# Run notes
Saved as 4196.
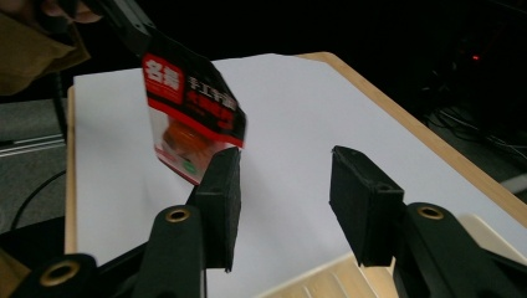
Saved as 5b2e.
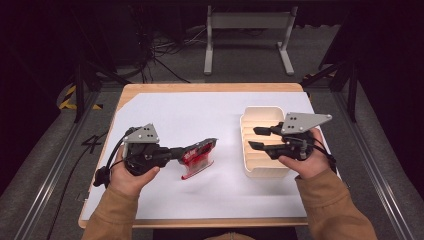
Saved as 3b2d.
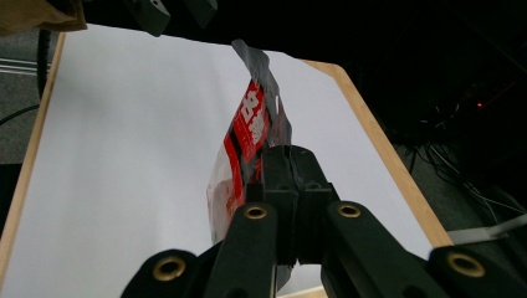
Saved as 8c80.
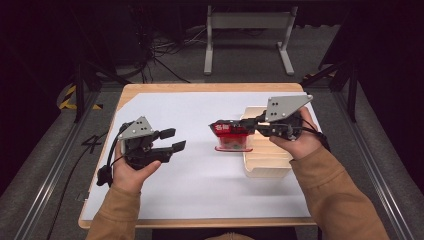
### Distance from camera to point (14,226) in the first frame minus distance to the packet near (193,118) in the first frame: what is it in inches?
29.0

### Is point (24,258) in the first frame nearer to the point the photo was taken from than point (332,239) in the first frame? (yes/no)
No

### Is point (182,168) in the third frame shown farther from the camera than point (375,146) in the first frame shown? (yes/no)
No

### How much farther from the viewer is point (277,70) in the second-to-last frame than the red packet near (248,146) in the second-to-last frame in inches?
15.9

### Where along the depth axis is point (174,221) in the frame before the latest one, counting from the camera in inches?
12.0

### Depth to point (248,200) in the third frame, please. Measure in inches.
3.5

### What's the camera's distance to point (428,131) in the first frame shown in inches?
20.3

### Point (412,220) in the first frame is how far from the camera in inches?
2.4

